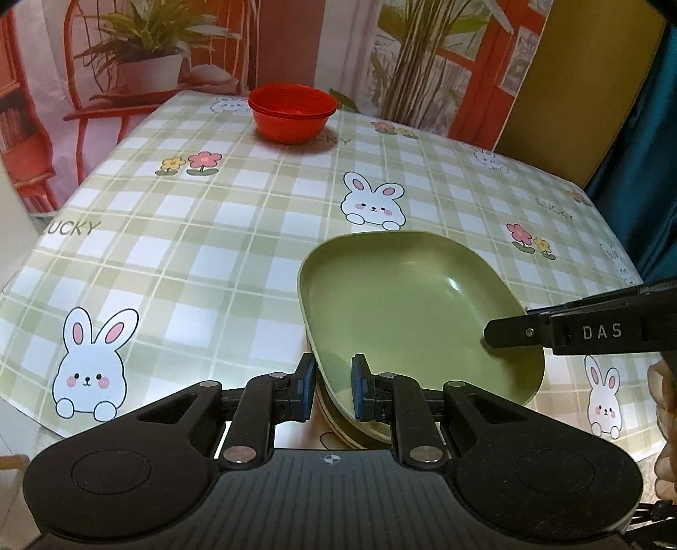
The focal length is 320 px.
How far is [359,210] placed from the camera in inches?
12.39

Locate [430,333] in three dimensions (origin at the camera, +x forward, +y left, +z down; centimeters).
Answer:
(17.3, -5.9, 3.3)

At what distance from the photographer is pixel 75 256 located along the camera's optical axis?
211 mm

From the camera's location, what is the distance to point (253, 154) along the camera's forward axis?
0.352 m

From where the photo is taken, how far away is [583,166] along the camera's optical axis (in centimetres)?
52.3

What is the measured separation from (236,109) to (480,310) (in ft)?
1.523

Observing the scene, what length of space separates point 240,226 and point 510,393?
9.80 inches

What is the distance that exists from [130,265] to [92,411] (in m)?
0.124

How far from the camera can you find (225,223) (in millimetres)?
269

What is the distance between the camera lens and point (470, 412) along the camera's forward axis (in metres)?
0.070

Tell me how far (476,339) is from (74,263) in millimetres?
325

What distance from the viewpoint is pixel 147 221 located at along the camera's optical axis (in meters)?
0.253

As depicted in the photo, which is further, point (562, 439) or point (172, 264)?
point (172, 264)

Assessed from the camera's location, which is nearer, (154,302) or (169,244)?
(154,302)

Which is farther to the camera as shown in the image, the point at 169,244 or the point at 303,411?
the point at 169,244

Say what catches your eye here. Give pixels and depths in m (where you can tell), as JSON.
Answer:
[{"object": "teal curtain", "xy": [652, 148]}, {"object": "dark yellow panel", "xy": [562, 85], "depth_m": 0.408}, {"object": "backdrop", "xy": [140, 63], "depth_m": 0.421}]

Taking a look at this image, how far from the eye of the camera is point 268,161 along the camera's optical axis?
1.132ft

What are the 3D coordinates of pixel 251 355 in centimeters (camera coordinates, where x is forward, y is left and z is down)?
(19.4, 5.1, 5.1)
